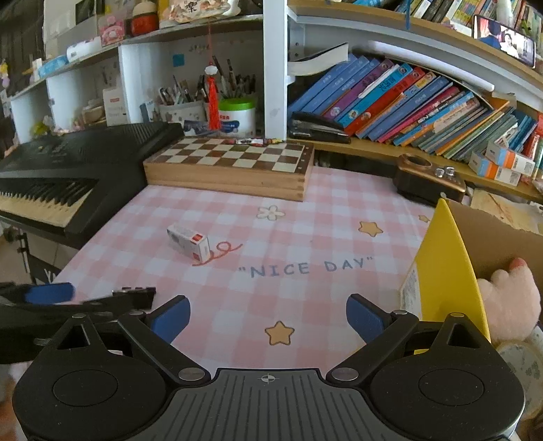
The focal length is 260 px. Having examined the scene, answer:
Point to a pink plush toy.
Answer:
(510, 301)

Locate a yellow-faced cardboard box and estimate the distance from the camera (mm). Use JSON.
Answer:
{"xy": [447, 259], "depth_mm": 152}

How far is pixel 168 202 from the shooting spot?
0.394 meters

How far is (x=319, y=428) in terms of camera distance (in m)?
0.038

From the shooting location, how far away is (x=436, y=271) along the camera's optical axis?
0.167 meters

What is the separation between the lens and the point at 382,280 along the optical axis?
26.7 centimetres

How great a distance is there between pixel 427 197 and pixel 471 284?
12.80 inches

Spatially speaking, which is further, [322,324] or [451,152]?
[451,152]

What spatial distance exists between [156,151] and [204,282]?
1.110ft

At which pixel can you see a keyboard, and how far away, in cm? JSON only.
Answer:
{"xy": [58, 175], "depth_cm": 45.3}

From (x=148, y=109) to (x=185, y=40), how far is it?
0.269m

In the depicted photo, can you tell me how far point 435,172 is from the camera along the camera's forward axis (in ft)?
1.232

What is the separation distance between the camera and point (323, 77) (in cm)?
48.6

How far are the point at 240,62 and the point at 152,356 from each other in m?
0.782

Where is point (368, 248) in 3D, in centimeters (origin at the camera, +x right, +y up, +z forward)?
(12.1, -3.5, 31.0)

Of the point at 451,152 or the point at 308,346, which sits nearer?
the point at 308,346

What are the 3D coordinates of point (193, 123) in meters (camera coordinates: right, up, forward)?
(-0.206, 0.262, 0.645)

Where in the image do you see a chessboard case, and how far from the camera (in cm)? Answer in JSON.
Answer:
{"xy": [230, 164], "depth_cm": 39.4}

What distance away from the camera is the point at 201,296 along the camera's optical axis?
250 millimetres

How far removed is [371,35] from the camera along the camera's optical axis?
467 millimetres

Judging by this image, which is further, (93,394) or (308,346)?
(308,346)
